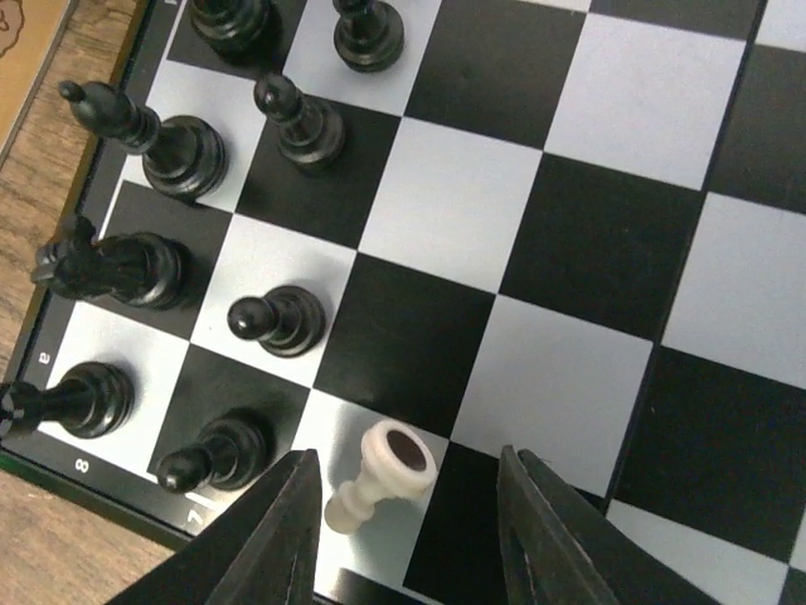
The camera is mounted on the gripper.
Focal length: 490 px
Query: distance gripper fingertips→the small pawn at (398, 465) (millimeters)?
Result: 8 millimeters.
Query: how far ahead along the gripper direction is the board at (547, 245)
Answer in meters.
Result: 0.025 meters.
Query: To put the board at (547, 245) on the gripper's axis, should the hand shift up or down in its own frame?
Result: Up.
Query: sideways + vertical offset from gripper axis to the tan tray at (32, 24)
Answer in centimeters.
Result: 10.8 centimeters left / 8.4 centimeters up.
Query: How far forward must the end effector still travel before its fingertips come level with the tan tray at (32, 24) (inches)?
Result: 3.4 inches.
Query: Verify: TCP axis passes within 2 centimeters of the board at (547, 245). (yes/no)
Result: No.
